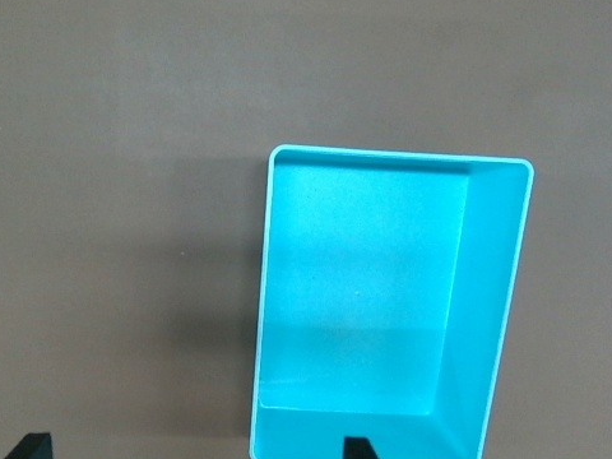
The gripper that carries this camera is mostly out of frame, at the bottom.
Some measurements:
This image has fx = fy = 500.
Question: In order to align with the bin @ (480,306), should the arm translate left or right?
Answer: Compared with the jaws, the bin @ (480,306) is off to the right.

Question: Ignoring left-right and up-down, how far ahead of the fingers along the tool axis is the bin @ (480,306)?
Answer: Along the tool axis, the bin @ (480,306) sits beyond the tool tip by 34.5 centimeters.

